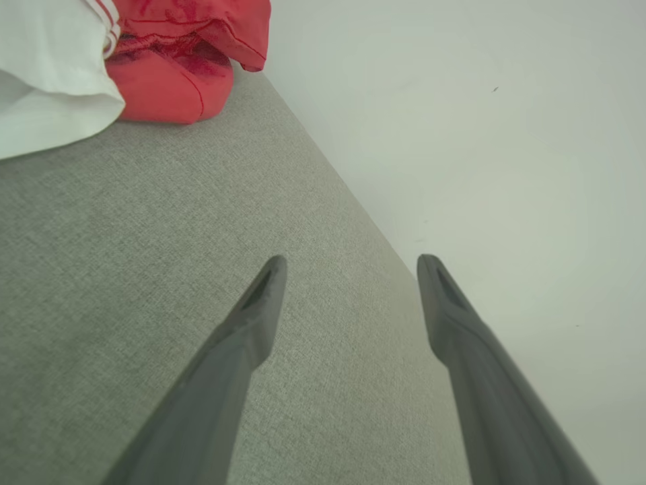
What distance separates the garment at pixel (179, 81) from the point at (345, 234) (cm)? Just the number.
20.8
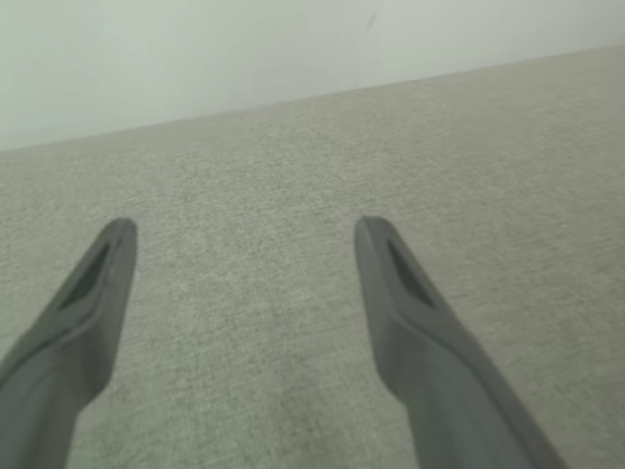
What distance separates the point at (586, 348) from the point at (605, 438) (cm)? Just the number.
3.1
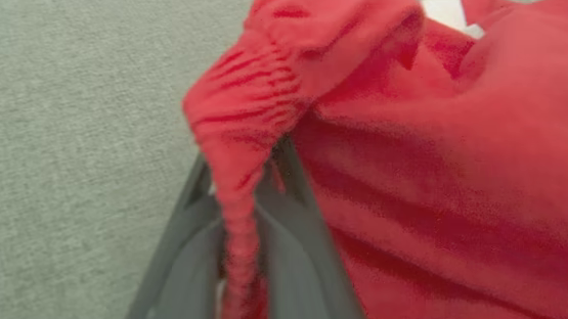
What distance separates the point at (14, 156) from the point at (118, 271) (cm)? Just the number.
6.0
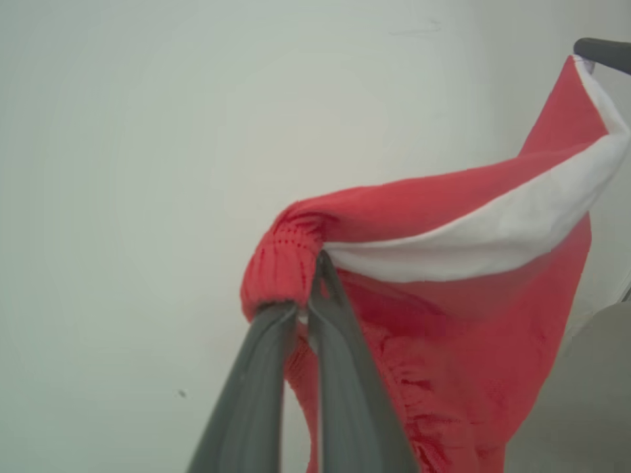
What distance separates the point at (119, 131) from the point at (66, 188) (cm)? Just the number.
8.0
